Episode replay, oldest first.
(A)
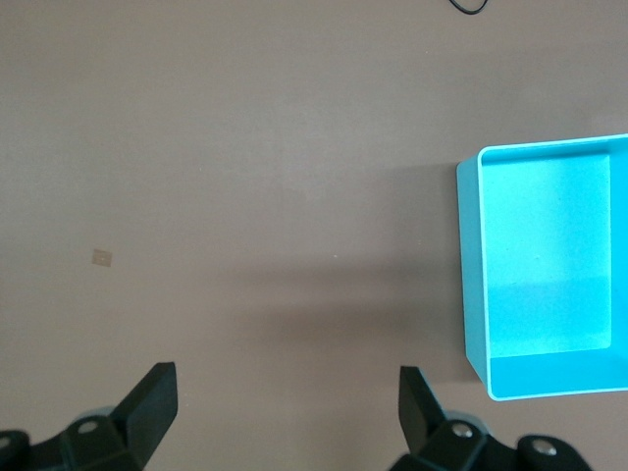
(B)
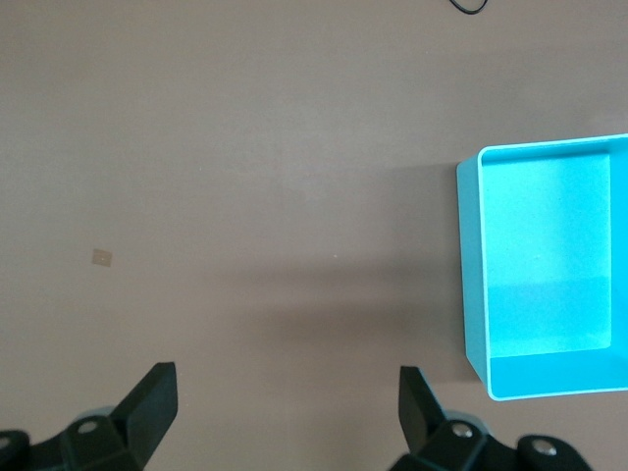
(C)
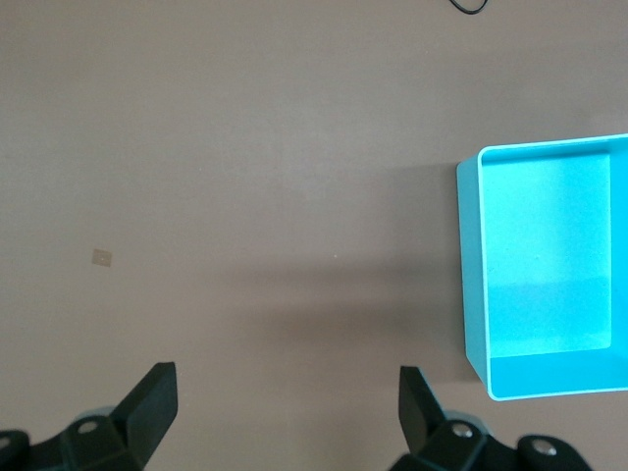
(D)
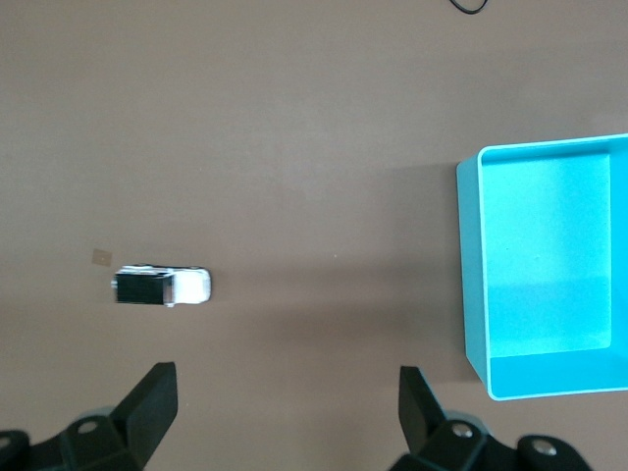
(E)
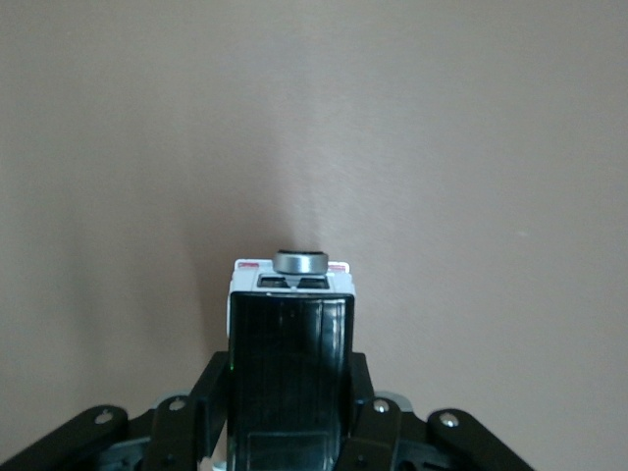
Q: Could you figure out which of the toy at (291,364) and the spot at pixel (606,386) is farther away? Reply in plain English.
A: Of the toy at (291,364) and the spot at pixel (606,386), the camera is farther from the spot at pixel (606,386).
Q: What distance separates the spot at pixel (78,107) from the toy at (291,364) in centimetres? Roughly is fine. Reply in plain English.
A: A straight line from the spot at pixel (78,107) to the toy at (291,364) would be 16 cm long.
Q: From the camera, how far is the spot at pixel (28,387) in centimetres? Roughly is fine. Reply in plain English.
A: Relative to the camera, the spot at pixel (28,387) sits at a depth of 19 cm.
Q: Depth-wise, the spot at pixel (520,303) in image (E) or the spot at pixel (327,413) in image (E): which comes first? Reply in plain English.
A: From the camera's viewpoint, the closer of the spot at pixel (520,303) in image (E) and the spot at pixel (327,413) in image (E) is the spot at pixel (327,413) in image (E).
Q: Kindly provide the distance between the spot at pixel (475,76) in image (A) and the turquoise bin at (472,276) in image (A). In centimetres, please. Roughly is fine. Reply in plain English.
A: The distance separating the spot at pixel (475,76) in image (A) and the turquoise bin at (472,276) in image (A) is roughly 29 cm.
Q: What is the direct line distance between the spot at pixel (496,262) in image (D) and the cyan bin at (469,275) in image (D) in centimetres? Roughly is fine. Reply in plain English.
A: The real-world distance between the spot at pixel (496,262) in image (D) and the cyan bin at (469,275) in image (D) is approximately 6 cm.
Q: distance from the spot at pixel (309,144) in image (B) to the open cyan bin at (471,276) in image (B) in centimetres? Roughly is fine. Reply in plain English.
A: A string stretched from the spot at pixel (309,144) in image (B) to the open cyan bin at (471,276) in image (B) would measure 29 cm.
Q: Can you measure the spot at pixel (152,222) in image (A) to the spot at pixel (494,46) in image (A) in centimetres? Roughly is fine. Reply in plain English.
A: In the real scene, the spot at pixel (152,222) in image (A) and the spot at pixel (494,46) in image (A) are separated by 56 cm, point to point.
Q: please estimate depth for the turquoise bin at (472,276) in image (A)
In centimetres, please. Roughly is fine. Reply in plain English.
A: Looking through the camera, the turquoise bin at (472,276) in image (A) is about 52 cm away.
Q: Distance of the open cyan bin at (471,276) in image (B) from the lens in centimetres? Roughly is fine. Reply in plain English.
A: Looking through the camera, the open cyan bin at (471,276) in image (B) is about 52 cm away.
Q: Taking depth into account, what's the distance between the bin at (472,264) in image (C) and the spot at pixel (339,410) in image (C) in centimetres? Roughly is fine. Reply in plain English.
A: Between the bin at (472,264) in image (C) and the spot at pixel (339,410) in image (C), the distance is 30 cm.
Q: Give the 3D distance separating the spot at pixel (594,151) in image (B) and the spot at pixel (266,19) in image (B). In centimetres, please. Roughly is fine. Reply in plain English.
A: In the real scene, the spot at pixel (594,151) in image (B) and the spot at pixel (266,19) in image (B) are separated by 50 cm, point to point.
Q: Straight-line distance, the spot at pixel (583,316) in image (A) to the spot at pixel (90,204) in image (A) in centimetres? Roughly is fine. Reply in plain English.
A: Measured in 3D, the distance from the spot at pixel (583,316) in image (A) to the spot at pixel (90,204) in image (A) is 76 cm.
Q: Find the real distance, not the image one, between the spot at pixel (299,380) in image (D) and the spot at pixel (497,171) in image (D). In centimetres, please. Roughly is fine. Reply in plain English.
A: The distance of the spot at pixel (299,380) in image (D) from the spot at pixel (497,171) in image (D) is about 43 cm.
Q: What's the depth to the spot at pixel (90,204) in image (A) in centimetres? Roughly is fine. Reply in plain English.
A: The spot at pixel (90,204) in image (A) has a depth from the camera of 57 cm.
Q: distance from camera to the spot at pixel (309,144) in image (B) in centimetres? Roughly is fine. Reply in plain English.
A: The spot at pixel (309,144) in image (B) is at a depth of 55 cm.
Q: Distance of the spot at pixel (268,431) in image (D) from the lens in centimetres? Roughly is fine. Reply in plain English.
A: Along the camera's viewing axis, the spot at pixel (268,431) in image (D) is 60 cm out.
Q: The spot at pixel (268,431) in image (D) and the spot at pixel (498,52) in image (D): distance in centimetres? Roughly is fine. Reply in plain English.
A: The estimated distance from the spot at pixel (498,52) in image (D) to the spot at pixel (268,431) in image (D) is 67 cm.
